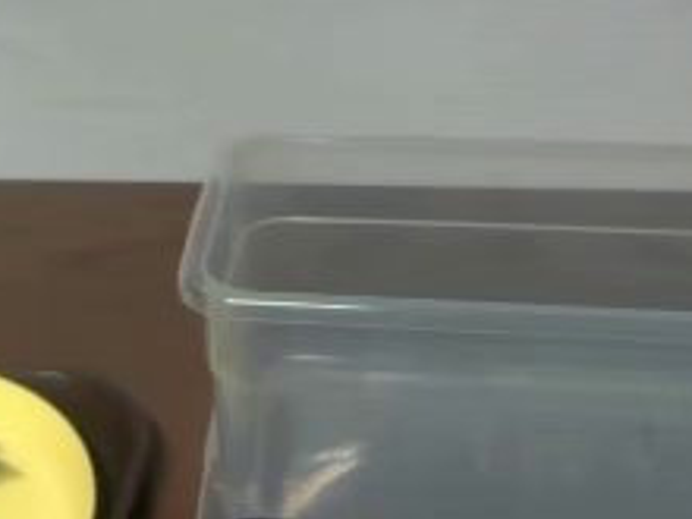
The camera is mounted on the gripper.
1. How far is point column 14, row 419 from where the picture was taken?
0.371 m.
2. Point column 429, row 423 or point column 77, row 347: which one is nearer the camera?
Point column 429, row 423.
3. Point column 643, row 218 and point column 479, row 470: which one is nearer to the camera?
Point column 479, row 470.
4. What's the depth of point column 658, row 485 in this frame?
0.320 m.
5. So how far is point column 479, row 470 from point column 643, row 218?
0.139 m.
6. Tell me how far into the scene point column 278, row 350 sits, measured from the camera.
0.295 m.
